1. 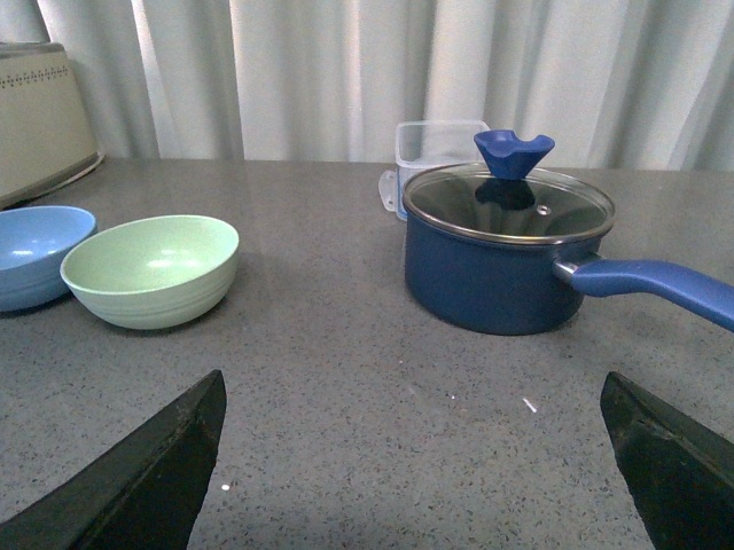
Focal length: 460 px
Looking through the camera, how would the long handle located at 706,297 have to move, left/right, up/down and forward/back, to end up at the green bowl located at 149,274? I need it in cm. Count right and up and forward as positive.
(-38.8, 1.5, 18.4)
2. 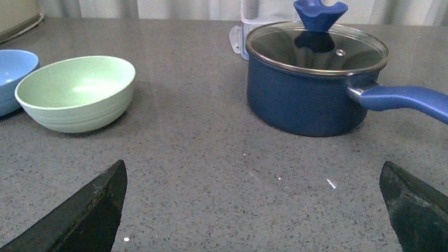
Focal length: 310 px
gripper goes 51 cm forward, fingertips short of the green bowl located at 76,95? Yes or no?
no
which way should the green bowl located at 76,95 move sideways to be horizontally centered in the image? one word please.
right
